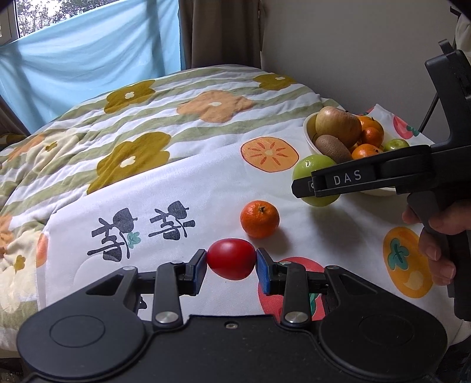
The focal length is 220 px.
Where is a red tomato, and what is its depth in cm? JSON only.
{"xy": [231, 258], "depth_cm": 13.2}
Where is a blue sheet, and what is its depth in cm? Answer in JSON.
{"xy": [121, 43], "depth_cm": 96.0}
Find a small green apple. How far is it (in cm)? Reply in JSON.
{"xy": [313, 162], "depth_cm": 21.3}
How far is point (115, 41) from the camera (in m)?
0.929
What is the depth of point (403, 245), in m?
0.206
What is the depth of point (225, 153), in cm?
31.1
